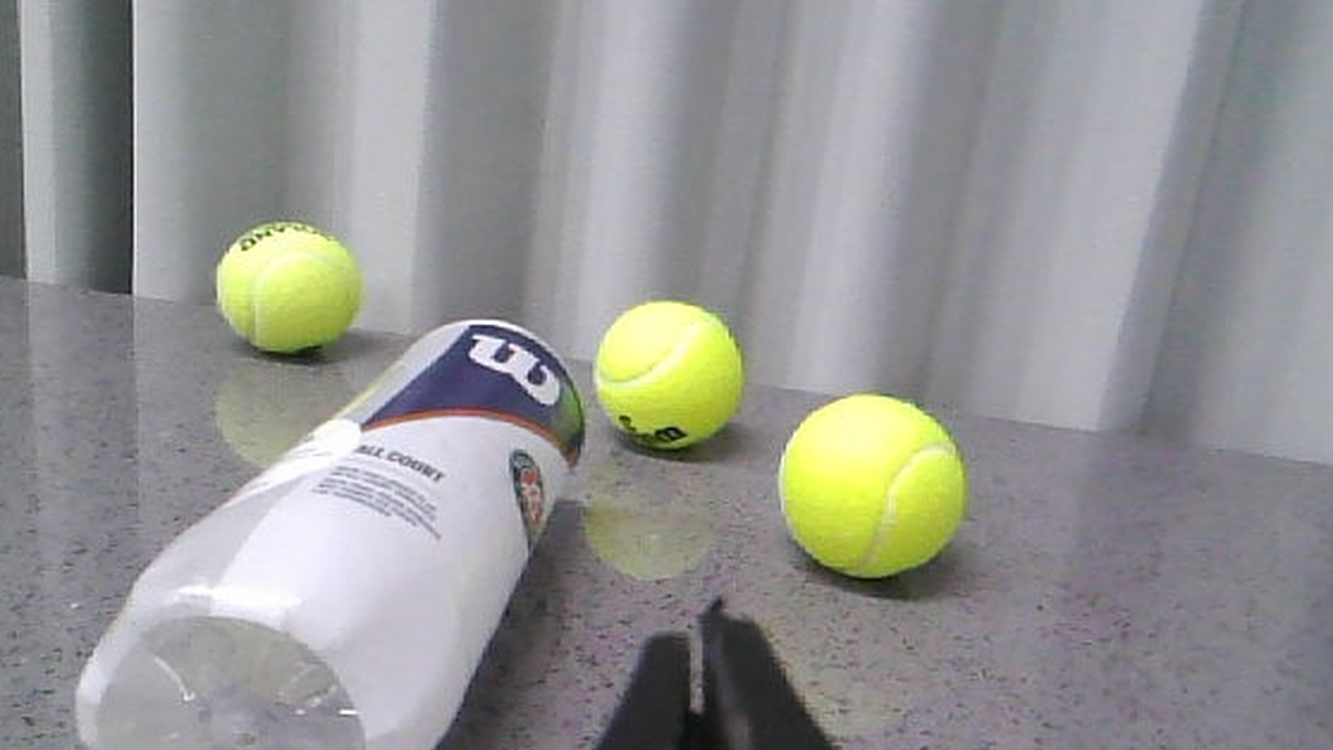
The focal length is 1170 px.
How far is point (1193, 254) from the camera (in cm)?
66.4
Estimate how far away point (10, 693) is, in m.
0.300
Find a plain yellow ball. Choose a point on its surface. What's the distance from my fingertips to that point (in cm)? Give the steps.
Where the fingertips would meet: pixel (713, 715), depth: about 11.7 cm
Plain yellow ball: pixel (873, 474), depth: about 40.3 cm
Forward = object depth - fingertip depth = 40.3 - 11.7 = 28.6 cm
Right of the fingertips: about 6.2 cm
Down from the fingertips: about -0.4 cm
Total distance = sqrt(forward^2 + right^2 + down^2) = sqrt(28.6^2 + 6.2^2 + (-0.4)^2) = 29.3 cm
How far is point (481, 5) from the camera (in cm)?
63.0
